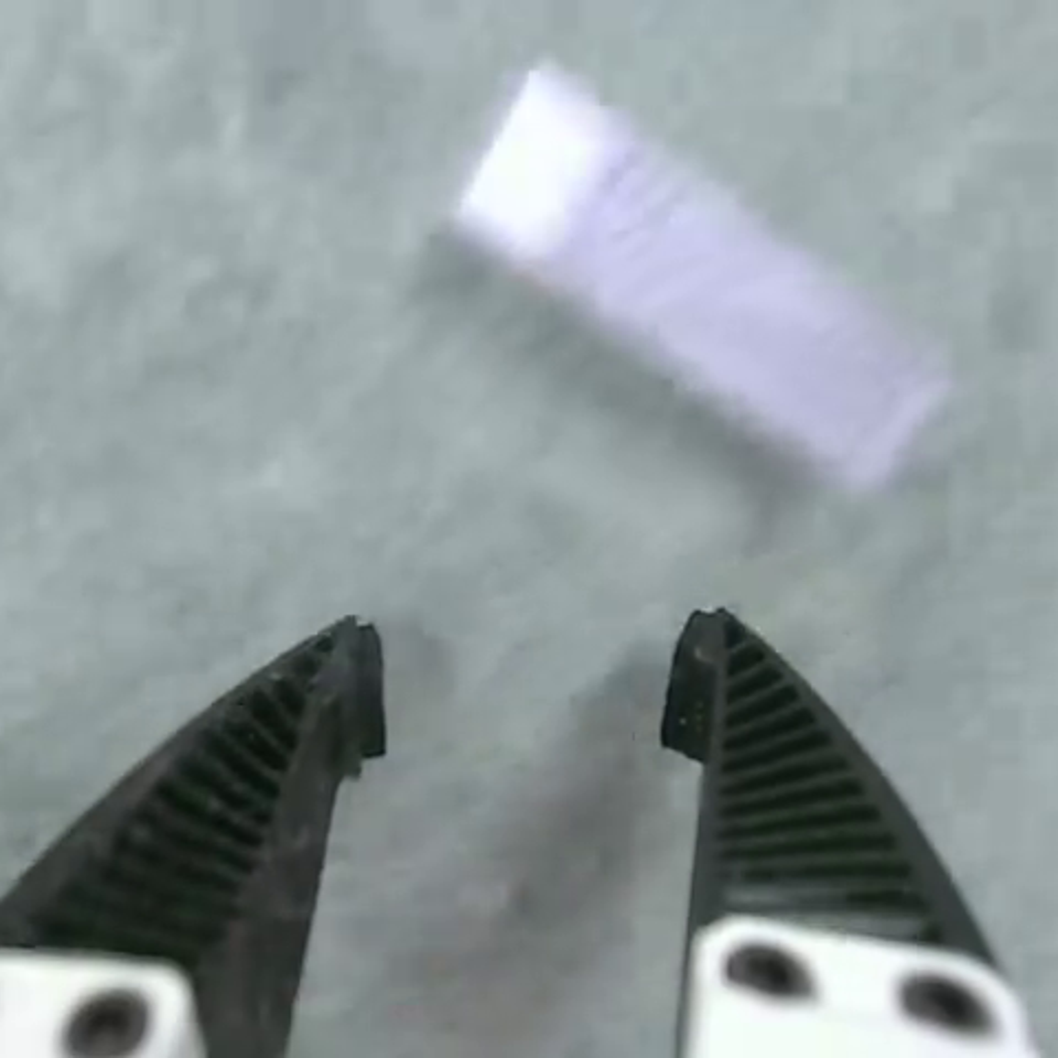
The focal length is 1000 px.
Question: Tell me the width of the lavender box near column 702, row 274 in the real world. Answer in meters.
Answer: Around 0.021 meters across.

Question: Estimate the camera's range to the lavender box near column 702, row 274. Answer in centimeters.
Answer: Approximately 12.2 centimeters.

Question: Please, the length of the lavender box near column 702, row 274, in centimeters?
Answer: I'd put the lavender box near column 702, row 274 at 6.7 centimeters.

